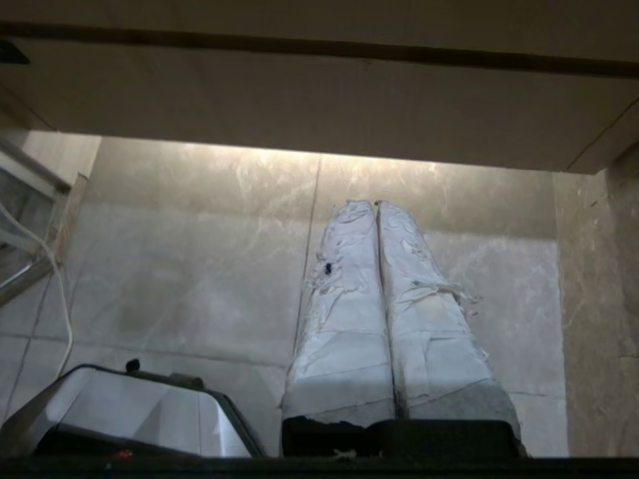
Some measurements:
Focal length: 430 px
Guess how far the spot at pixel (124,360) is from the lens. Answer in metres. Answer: 0.93m
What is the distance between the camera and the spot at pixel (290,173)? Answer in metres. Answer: 1.04m
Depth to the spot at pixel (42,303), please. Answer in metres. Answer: 0.98m
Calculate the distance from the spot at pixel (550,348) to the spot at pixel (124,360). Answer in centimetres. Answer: 90cm
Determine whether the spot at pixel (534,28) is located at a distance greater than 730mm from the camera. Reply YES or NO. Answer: NO
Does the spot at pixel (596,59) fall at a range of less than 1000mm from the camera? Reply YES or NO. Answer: YES
